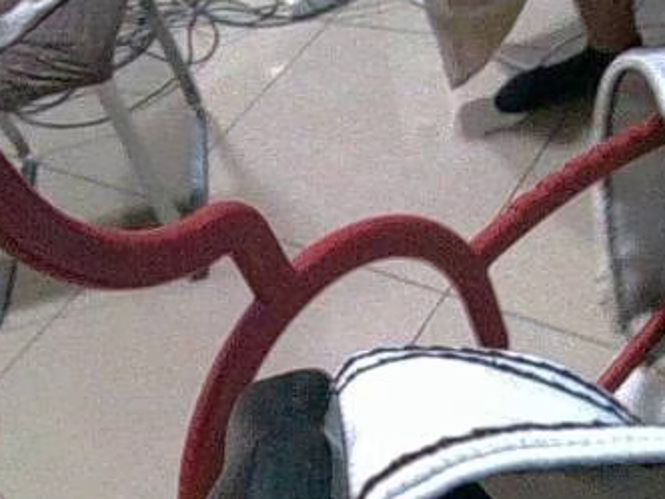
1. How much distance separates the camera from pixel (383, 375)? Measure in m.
Approximately 0.086 m.
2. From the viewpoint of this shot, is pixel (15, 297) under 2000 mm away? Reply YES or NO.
YES
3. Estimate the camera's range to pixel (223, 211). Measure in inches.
5.5 in from the camera.
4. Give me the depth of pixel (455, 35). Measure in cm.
Close to 124.4 cm.
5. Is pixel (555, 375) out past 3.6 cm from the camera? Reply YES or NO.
YES
